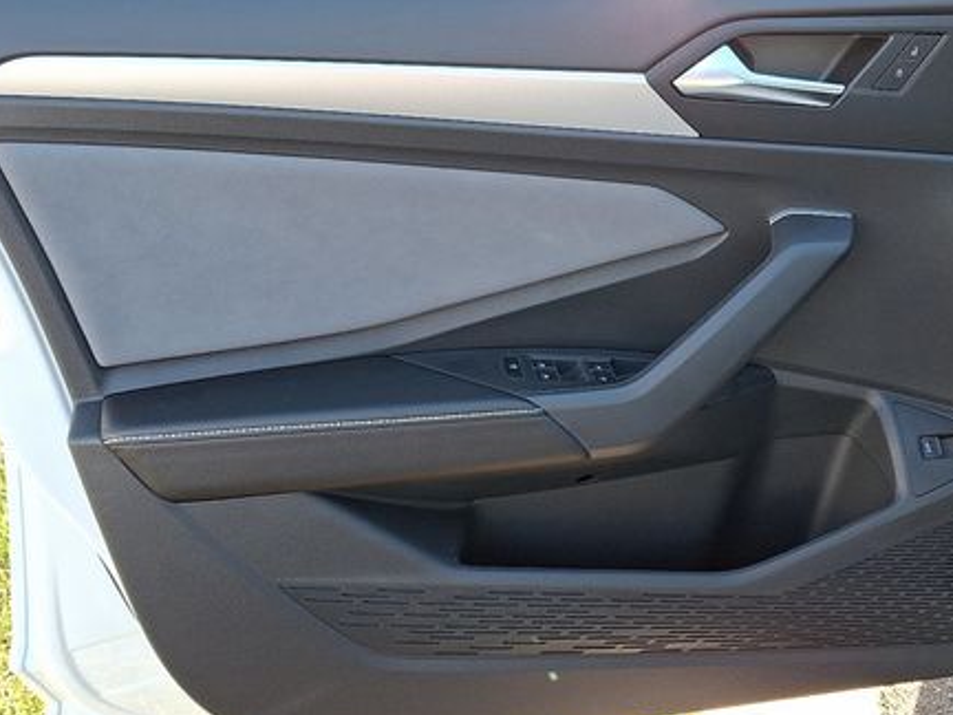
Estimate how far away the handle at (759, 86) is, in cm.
73.5
